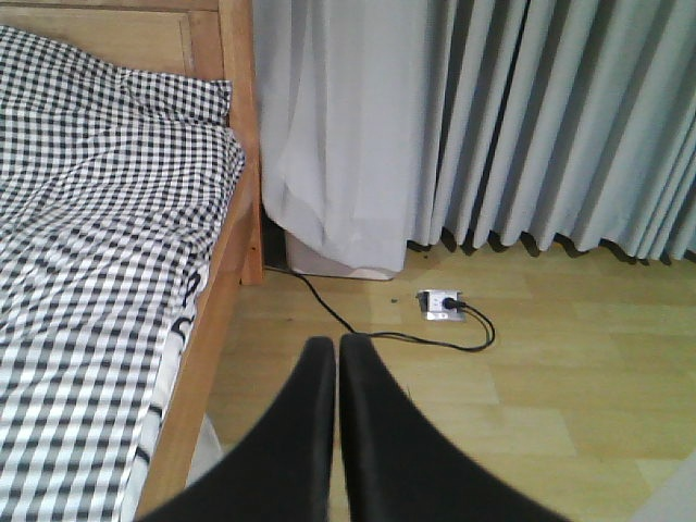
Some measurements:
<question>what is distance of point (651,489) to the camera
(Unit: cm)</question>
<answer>110.3cm</answer>
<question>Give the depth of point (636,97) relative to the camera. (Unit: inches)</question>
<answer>57.7in</answer>
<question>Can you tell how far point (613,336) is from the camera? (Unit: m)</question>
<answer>1.474m</answer>
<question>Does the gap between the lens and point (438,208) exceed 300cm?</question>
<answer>no</answer>
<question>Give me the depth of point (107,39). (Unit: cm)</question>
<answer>119.3cm</answer>
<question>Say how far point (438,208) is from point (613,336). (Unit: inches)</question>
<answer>23.4in</answer>
